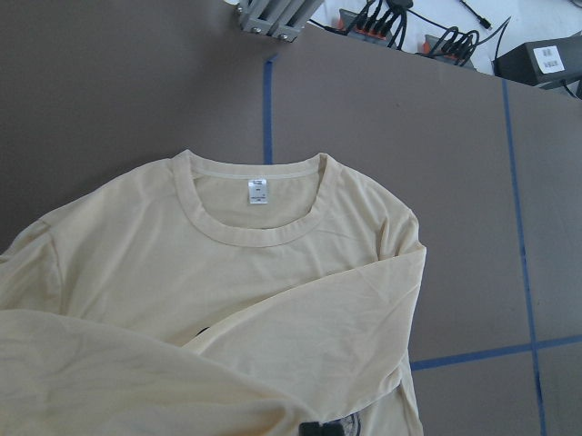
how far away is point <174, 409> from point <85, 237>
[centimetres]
Around 14.9 cm.

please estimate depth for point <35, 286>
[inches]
About 12.1 in from the camera.

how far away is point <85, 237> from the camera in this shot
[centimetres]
That's 33.4 cm.

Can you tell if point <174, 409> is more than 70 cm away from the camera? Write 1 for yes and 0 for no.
0

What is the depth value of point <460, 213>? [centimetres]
About 53.8 cm from the camera.

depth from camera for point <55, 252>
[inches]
12.6 in.

